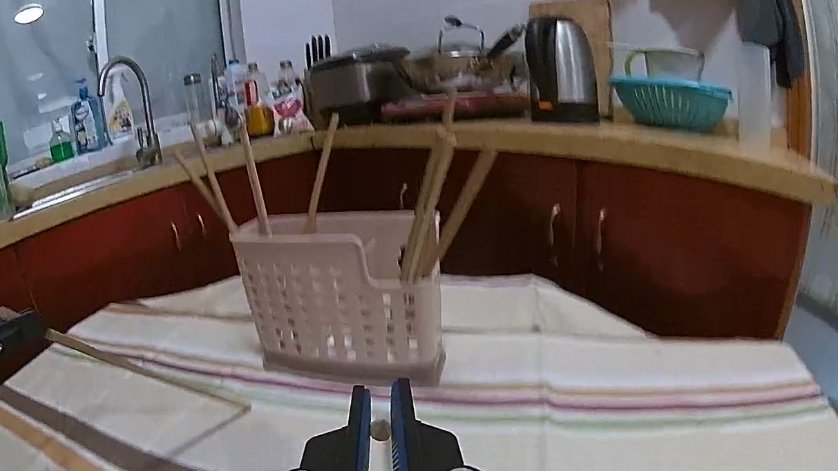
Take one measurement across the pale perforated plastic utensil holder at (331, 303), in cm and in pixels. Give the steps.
True size ~ 15.4 cm
Opposite edges: (333, 214), (340, 378)
Size in pixels = sqrt((340 - 333)**2 + (378 - 214)**2) = 164 px
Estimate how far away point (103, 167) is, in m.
1.159
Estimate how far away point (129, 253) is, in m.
0.810
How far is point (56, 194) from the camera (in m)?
1.043
